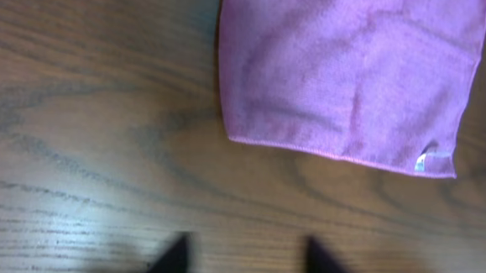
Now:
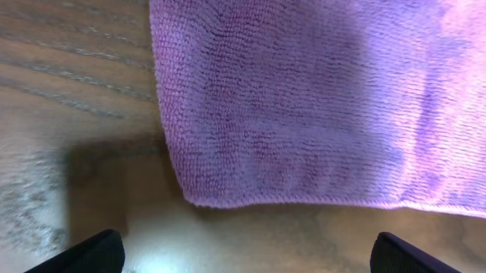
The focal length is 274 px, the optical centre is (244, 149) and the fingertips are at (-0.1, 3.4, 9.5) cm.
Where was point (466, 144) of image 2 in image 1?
[380, 127]
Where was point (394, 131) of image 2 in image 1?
[338, 116]
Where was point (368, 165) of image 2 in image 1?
[323, 132]
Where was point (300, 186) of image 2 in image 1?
[286, 138]
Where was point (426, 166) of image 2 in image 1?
[356, 137]
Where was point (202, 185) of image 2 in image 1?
[238, 130]
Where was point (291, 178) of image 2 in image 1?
[281, 133]
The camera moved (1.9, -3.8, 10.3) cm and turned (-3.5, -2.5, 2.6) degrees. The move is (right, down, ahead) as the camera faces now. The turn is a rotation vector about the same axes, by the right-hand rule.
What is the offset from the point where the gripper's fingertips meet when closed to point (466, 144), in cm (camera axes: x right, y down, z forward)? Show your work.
Same point in image 1: (380, 127)
Lens distortion: small
Corrected for the turn = (380, 127) rotated by (3.5, 2.5, -2.6) degrees = (395, 103)
Disparity in x = 395 − 466 = -71 px
Pixels from centre = 395 − 244 = 151 px
Depth = (focal length × move right − pixels from centre × move ahead) / disparity = (274 × 1.9 − 151 × 10.3) / (-71) = (520.6 − 1555.3) / (-71) = -1034.7 / (-71) = 14.6 cm
Right of the camera ≈ 12.0 cm
Down from the camera ≈ -0.3 cm
Offset = (right, down, depth) − fingertips = (12.0, -0.3, 14.6) − (-0.1, 3.4, 9.5) = (12.1, -3.7, 5.1) cm
Between the fingers? no
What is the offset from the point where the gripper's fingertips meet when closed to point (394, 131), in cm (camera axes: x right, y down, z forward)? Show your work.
Same point in image 1: (338, 116)
Lens distortion: small
Corrected for the turn = (338, 116) rotated by (3.5, 2.5, -2.6) degrees = (351, 94)
Disparity in x = 351 − 394 = -43 px
Pixels from centre = 351 − 244 = 107 px
Depth = (focal length × move right − pixels from centre × move ahead) / disparity = (274 × 1.9 − 107 × 10.3) / (-43) = (520.6 − 1102.1) / (-43) = -581.5 / (-43) = 13.5 cm
Right of the camera = (x − centre x) × depth / focal length = (394 − 244) × 13.5 / 274 = 7.4 cm
Down from the camera = (y − centre y) × depth / focal length = (131 − 149) × 13.5 / 274 = -0.9 cm
Offset = (right, down, depth) − fingertips = (7.4, -0.9, 13.5) − (-0.1, 3.4, 9.5) = (7.5, -4.3, 4.0) cm
Between the fingers? no
